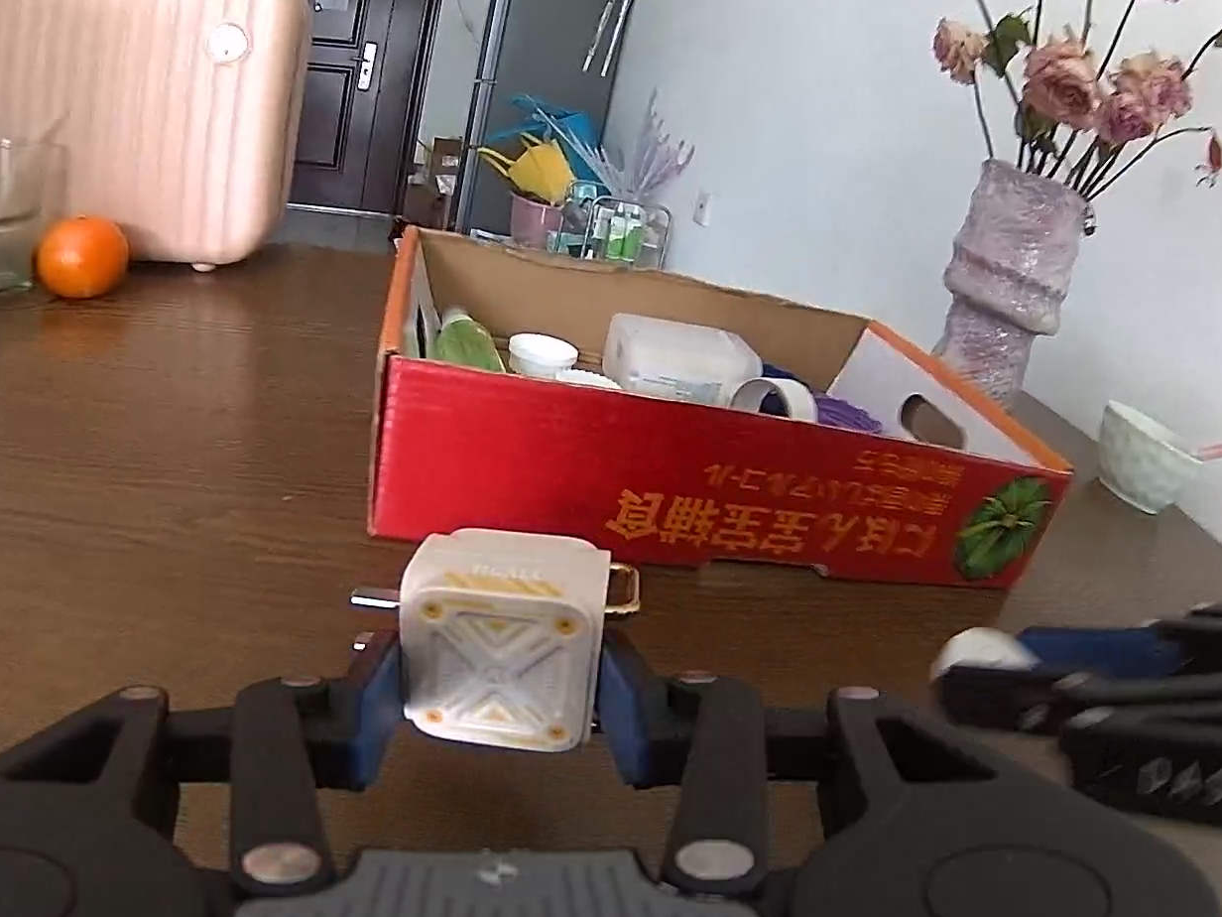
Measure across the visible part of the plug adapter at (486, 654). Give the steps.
Real size ≈ 4.3 cm
Edges: (474, 742), (505, 531)
Apparent size = √((505 − 474)² + (742 − 531)²) = 213 px
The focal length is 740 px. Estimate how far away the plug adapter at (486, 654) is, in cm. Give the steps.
Depth = focal length × real size ÷ apparent size = 740 × 4.3 ÷ 213 = 14.9 cm
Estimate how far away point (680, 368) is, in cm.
40.7
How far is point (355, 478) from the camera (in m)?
0.300
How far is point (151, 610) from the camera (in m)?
0.209
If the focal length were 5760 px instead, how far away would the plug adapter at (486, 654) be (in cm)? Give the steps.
Depth = focal length × real size ÷ apparent size = 5760 × 4.3 ÷ 213 = 116.3 cm
